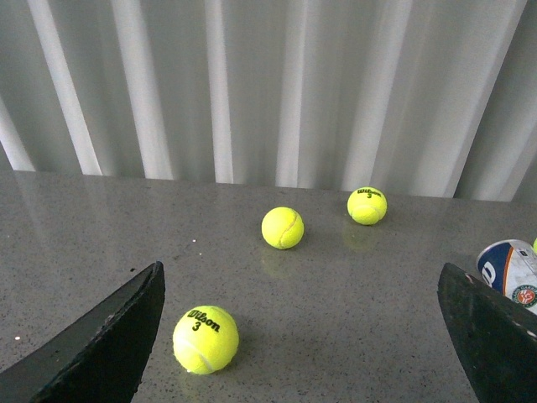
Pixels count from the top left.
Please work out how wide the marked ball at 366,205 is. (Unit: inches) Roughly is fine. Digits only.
3

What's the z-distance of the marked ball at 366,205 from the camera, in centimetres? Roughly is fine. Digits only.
59

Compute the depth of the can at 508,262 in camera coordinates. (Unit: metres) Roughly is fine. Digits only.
0.39

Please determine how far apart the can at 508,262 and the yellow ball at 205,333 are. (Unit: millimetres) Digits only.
356

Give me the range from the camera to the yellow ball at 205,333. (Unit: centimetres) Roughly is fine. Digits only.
32

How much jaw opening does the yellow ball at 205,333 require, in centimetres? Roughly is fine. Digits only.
7

